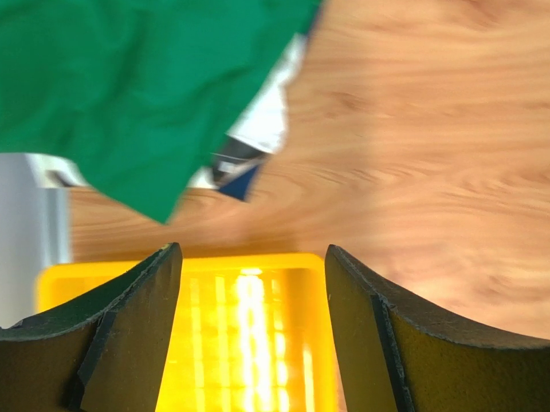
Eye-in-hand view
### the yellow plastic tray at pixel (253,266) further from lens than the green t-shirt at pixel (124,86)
yes

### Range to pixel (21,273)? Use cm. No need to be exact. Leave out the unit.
36

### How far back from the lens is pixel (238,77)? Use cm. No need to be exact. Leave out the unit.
27

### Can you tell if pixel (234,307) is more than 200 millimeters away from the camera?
yes

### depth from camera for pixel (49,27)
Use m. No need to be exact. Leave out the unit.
0.24

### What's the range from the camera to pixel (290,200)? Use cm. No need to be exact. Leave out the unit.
37

